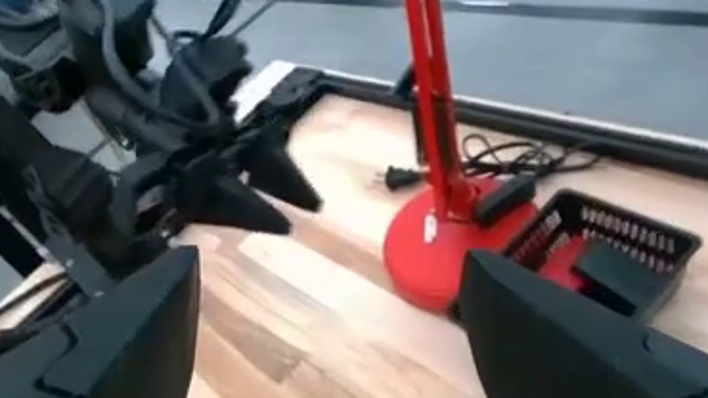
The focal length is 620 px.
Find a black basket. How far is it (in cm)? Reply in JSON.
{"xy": [594, 247], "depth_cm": 48.3}
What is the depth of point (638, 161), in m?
0.566
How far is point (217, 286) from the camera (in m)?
0.704
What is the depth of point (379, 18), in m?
2.951
